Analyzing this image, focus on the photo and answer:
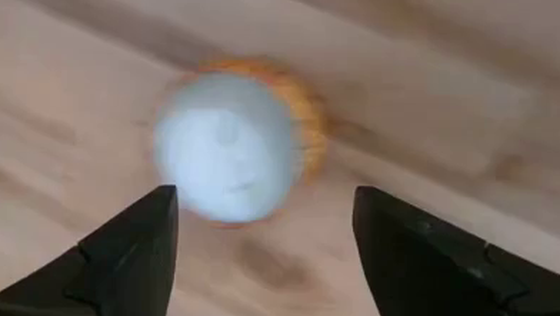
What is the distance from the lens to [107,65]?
0.656 feet

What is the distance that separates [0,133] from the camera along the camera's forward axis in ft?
0.727

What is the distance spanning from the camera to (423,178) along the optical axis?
18.5cm

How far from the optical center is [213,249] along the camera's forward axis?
0.212 m

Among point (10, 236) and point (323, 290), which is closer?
point (323, 290)

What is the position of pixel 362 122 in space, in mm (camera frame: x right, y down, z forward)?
(32, -14, 184)

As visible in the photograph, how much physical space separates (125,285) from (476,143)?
0.149 metres

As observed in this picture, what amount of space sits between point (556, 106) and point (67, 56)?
0.653 feet

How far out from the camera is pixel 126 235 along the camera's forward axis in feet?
0.248

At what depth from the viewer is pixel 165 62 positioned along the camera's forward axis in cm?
19.4

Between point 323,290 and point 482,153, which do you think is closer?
point 482,153

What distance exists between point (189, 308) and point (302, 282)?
0.058 metres

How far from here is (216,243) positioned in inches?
8.32

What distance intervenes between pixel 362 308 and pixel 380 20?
11.9 centimetres

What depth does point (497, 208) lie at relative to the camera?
18.3 centimetres

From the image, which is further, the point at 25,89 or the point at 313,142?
the point at 25,89

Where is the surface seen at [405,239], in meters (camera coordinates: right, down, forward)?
(0.022, 0.014, 0.085)
